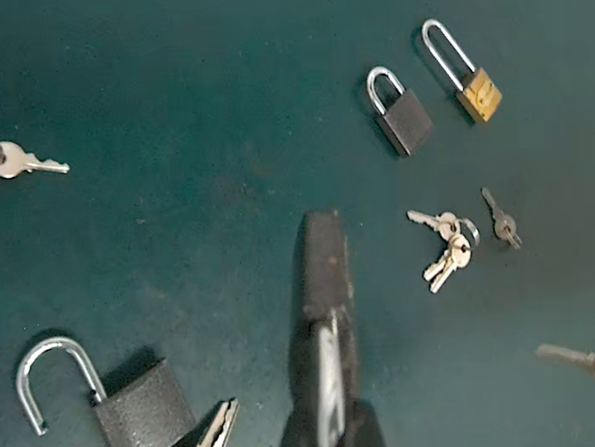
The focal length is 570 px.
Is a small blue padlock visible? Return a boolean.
False
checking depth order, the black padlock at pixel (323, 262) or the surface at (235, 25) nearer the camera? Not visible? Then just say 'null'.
black padlock at pixel (323, 262)
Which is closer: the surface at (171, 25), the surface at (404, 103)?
surface at (171, 25)
